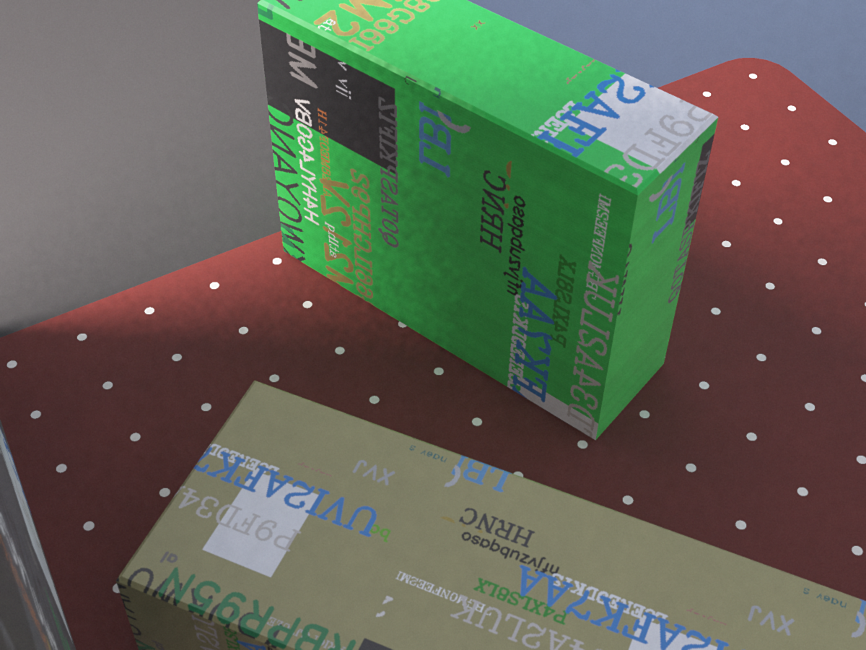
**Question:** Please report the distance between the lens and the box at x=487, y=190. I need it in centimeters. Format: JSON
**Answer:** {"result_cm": 25.7}

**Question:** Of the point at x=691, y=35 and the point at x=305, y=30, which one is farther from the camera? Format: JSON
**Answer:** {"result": "point at x=691, y=35"}

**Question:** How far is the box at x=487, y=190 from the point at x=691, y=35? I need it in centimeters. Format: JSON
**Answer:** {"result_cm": 45.2}

